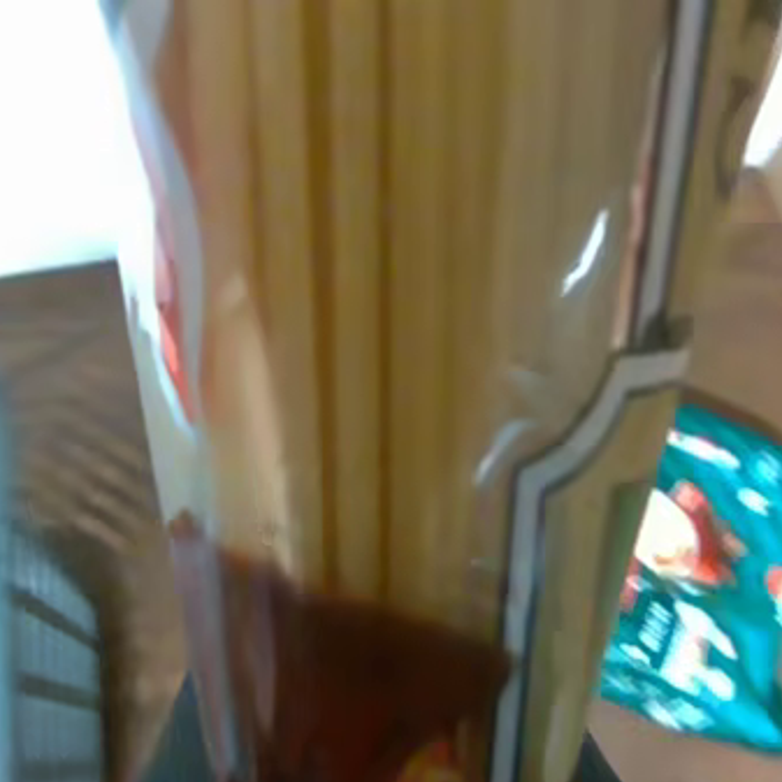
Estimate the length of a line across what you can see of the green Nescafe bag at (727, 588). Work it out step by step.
Actual size: about 19.8 cm
Opposite edges: (690, 731), (767, 439)
Apparent size = sqrt((767 - 690)^2 + (731 - 439)^2) = 302 px
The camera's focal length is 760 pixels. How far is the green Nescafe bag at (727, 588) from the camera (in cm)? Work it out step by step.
Distance from the camera = focal length * actual size / apparent size = 760 * 19.8 / 302 = 49.8 cm
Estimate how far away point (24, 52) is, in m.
0.444
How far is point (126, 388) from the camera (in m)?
0.582
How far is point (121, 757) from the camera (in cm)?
47.9
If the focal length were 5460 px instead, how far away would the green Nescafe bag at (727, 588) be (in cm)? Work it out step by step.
Distance from the camera = focal length * actual size / apparent size = 5460 * 19.8 / 302 = 358.0 cm
